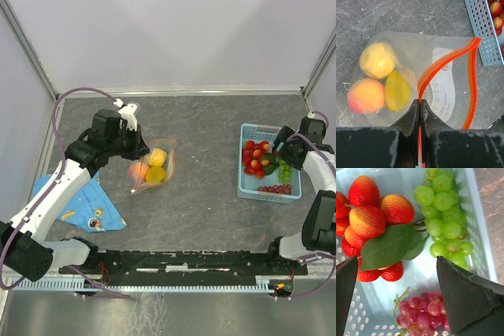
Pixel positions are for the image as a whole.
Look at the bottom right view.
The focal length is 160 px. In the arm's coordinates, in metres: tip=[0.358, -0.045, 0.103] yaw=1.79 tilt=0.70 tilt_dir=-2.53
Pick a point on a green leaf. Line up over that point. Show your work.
Green leaf: pixel (388, 248)
Where the gripper would land: (404, 249)
Offset right in the image ≈ -0.016 m
Offset up in the image ≈ 0.003 m
Image right, in the arm's axes = (cos(yaw), sin(yaw)) = (cos(1.79), sin(1.79)) = (-0.217, 0.976)
Image up, in the arm's axes = (-sin(yaw), cos(yaw)) = (-0.976, -0.217)
Move = offset right * image right + offset up * image up = -0.016 * (-0.217, 0.976) + 0.003 * (-0.976, -0.217) = (0.001, -0.016) m
Target = tip + move = (0.358, -0.045) + (0.001, -0.016) = (0.359, -0.061) m
Length of the move = sqrt(0.001^2 + (-0.016)^2) = 0.016 m
Already lined up (within 0.02 m)? 0.016 < 0.02, so yes
